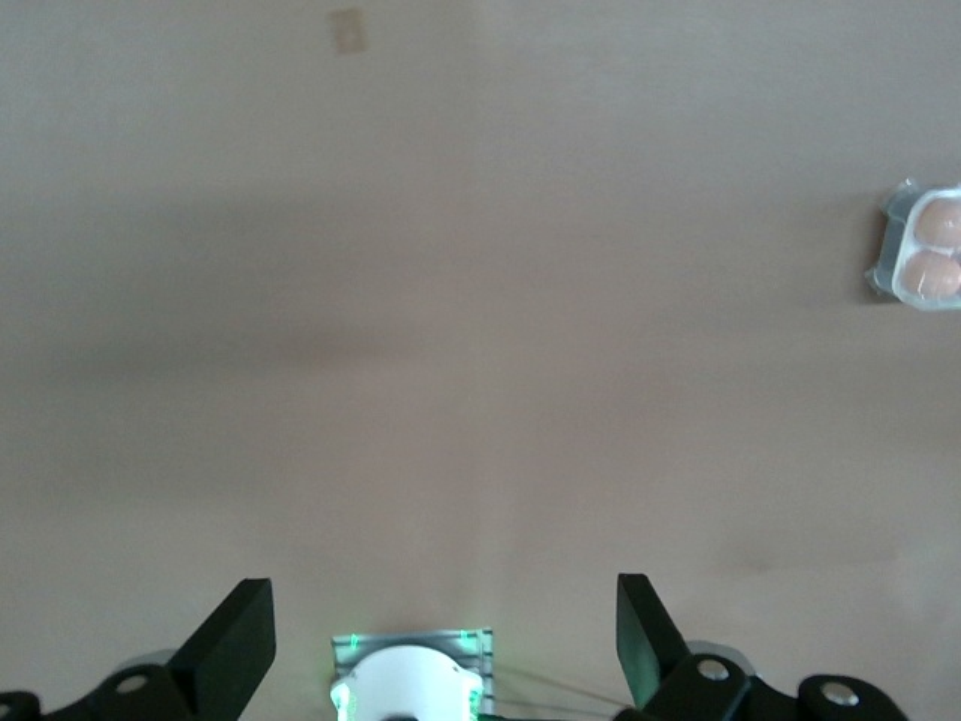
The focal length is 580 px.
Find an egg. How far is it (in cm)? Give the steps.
Position in the image: (939, 221)
Opposite edges: (937, 199), (937, 247)
Span in pixels = 247 − 199 = 48 px
Actual span ≈ 4.2 cm
Depth = focal length × actual span / span in pixels = 580 × 4.2 / 48 = 50.8 cm
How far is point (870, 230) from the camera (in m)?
0.53
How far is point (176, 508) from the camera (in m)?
0.60
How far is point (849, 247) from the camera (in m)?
0.54
